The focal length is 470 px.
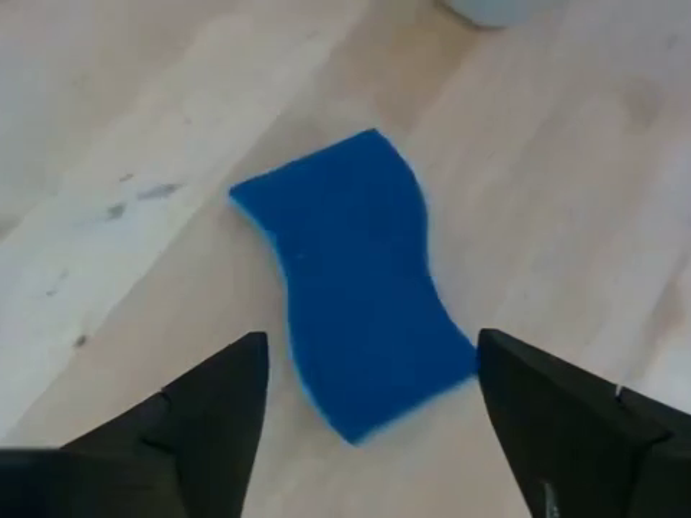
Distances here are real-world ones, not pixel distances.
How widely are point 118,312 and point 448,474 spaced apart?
146 mm

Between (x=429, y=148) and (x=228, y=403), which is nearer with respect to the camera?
(x=228, y=403)

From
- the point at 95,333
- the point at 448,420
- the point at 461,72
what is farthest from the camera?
the point at 461,72

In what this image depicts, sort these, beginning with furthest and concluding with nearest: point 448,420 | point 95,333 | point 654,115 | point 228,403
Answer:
point 654,115 → point 448,420 → point 95,333 → point 228,403

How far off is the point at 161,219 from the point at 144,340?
47 millimetres

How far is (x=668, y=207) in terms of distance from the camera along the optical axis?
0.243 m

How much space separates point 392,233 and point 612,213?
12.6cm

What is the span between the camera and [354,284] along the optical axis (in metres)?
0.174

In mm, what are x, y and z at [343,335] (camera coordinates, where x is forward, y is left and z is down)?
(169, 1, 28)

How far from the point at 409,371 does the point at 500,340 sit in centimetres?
7.6

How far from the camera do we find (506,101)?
0.230 meters

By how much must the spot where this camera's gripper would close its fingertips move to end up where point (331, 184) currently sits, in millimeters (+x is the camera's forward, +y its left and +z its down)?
(71, 11, -49)

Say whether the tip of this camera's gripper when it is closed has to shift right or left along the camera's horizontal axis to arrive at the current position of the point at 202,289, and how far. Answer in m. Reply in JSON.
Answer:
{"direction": "left", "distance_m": 0.062}

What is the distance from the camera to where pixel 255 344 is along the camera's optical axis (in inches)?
3.77

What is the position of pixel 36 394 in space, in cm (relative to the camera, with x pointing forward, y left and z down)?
(15.9, 11.0, 4.8)

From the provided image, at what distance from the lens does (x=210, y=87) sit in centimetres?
19.4

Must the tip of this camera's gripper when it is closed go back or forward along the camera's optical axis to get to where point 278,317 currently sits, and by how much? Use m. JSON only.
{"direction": "forward", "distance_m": 0.076}

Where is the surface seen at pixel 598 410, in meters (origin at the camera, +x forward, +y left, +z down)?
(0.068, -0.036, 0.022)

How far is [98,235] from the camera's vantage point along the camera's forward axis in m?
0.173

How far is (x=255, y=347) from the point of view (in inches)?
3.69

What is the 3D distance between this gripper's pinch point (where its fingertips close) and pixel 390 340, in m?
0.064

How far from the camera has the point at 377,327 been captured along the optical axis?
0.172 metres

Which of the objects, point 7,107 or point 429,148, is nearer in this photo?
point 7,107

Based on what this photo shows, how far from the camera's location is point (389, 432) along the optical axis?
0.188 m

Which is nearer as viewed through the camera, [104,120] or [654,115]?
[104,120]

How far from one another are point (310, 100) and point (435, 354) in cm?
12.0

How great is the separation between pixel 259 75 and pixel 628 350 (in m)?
0.211
